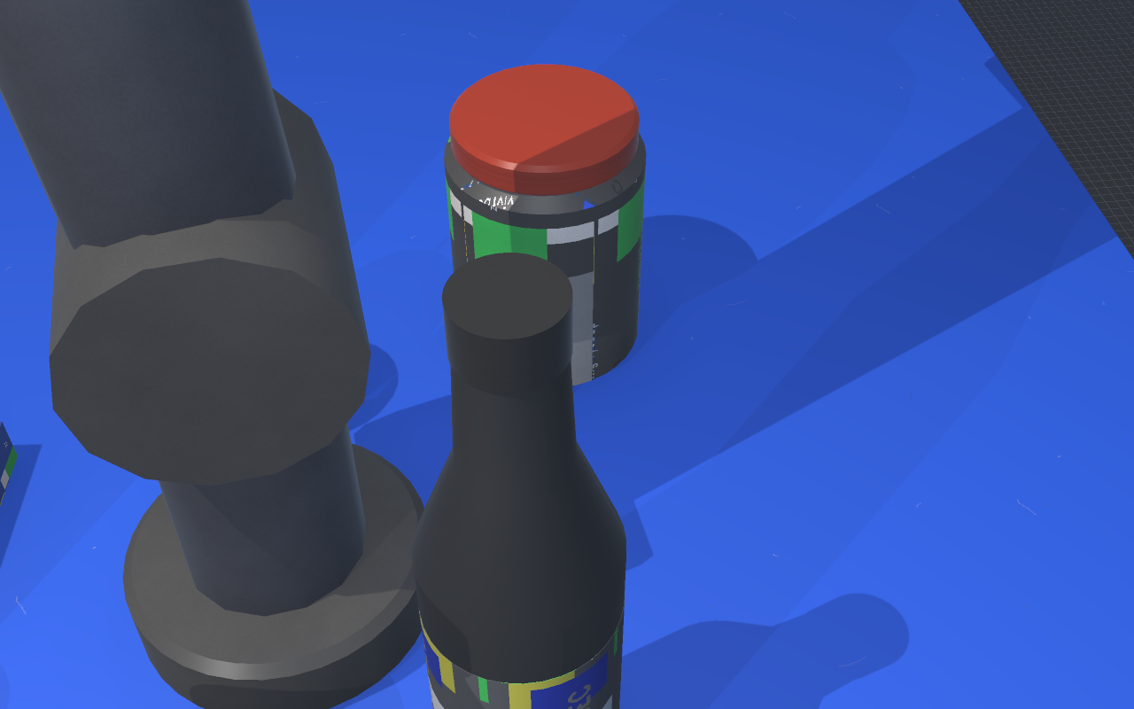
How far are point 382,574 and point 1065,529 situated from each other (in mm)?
282

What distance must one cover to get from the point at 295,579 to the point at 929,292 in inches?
13.91

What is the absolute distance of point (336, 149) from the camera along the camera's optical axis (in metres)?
0.733

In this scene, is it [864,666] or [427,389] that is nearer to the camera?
[864,666]

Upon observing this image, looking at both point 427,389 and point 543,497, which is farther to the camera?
point 427,389

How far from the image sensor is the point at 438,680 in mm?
375

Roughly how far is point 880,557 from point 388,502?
201 mm

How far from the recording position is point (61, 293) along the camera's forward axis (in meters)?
0.354

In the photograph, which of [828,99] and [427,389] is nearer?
[427,389]

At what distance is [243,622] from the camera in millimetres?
463

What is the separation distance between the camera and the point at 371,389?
0.596m

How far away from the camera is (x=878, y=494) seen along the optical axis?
1.804 ft

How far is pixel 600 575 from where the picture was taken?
1.123 feet

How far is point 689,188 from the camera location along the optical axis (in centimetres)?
70.6

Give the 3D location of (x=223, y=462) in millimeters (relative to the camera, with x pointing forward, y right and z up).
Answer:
(386, -103, -32)

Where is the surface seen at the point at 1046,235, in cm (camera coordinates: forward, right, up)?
(67.5, 25.2, 6.3)

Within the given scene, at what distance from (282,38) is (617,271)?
0.373 metres
